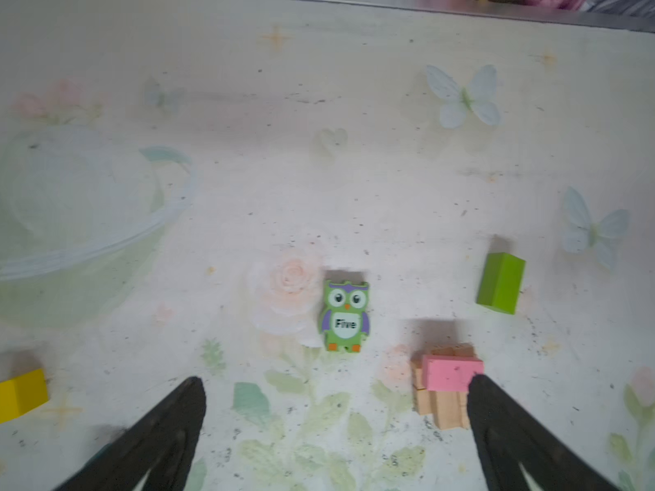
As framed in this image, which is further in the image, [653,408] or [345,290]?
[653,408]

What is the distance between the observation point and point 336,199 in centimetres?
32.3

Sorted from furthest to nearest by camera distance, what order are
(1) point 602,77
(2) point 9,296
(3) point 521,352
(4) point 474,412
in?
(1) point 602,77 > (3) point 521,352 > (2) point 9,296 > (4) point 474,412

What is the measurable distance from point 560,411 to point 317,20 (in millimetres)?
540

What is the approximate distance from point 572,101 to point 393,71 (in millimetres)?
263

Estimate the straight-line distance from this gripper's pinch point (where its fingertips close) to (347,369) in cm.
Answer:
22.8

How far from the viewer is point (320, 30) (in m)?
0.338

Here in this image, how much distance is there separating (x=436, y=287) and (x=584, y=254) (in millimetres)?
215

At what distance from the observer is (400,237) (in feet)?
1.073

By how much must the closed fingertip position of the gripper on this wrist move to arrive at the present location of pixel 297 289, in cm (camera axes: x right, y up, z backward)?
(-3.5, 0.3, -21.4)

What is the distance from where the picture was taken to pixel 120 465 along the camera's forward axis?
0.064 meters

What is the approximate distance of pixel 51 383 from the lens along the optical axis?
0.279 m

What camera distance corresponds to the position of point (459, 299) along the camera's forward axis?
328 millimetres

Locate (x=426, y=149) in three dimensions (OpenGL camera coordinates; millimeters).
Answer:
(126, 114, -340)

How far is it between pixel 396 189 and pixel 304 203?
11.3 centimetres

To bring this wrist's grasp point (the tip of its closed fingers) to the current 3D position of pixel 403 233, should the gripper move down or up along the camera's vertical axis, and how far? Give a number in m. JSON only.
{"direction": "up", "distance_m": 0.061}

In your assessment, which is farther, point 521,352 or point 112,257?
point 521,352

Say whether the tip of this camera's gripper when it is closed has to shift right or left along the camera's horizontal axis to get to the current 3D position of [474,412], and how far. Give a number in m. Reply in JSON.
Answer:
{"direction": "right", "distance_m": 0.047}

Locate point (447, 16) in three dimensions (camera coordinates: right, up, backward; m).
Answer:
(0.163, 0.292, -0.359)

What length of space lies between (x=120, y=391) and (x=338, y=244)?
0.844 ft

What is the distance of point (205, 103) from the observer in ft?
1.036

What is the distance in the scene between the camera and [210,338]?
11.68 inches

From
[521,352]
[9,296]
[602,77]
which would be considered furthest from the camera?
[602,77]

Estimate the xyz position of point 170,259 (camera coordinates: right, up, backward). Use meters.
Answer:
(-0.164, -0.013, -0.299)

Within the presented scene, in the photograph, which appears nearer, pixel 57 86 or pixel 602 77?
pixel 57 86

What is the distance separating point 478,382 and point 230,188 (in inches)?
11.39

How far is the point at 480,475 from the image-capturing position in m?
0.314
